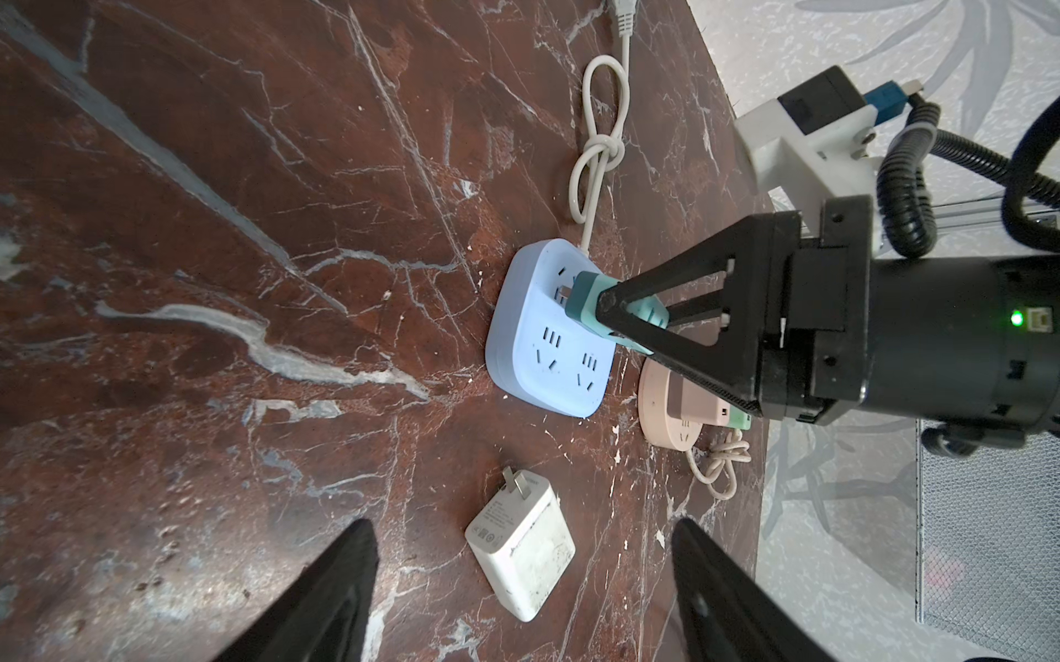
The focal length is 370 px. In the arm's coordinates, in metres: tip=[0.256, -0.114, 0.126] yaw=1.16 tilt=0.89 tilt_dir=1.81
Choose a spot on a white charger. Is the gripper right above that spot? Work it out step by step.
White charger: pixel (520, 541)
Where the gripper would land: (349, 448)
Error right in the image ~ 0.083 m
Error up in the image ~ -0.060 m
Image right, in the arm's axes = (cos(yaw), sin(yaw)) = (cos(1.16), sin(1.16)) = (0.399, 0.917)
Image up, in the arm's axes = (-sin(yaw), cos(yaw)) = (-0.917, 0.399)
Move = error right * image right + error up * image up = 0.083 * (0.399, 0.917) + (-0.060) * (-0.917, 0.399) = (0.088, 0.052) m
Target = tip + move = (0.256, -0.114) + (0.088, 0.052) = (0.344, -0.062) m
Length of the move = sqrt(0.088**2 + 0.052**2) = 0.102 m
Lined up (within 0.02 m)? 0.102 >= 0.02, so no
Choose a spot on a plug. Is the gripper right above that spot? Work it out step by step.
Plug: pixel (591, 283)
Where the gripper would land: (349, 448)
Error right in the image ~ 0.100 m
Error up in the image ~ 0.076 m
Image right, in the arm's axes = (cos(yaw), sin(yaw)) = (cos(1.16), sin(1.16)) = (0.399, 0.917)
Image up, in the arm's axes = (-sin(yaw), cos(yaw)) = (-0.917, 0.399)
Move = error right * image right + error up * image up = 0.100 * (0.399, 0.917) + 0.076 * (-0.917, 0.399) = (-0.030, 0.122) m
Target = tip + move = (0.256, -0.114) + (-0.030, 0.122) = (0.226, 0.008) m
Length of the move = sqrt((-0.030)**2 + 0.122**2) = 0.126 m
Lined up (within 0.02 m)? 0.126 >= 0.02, so no
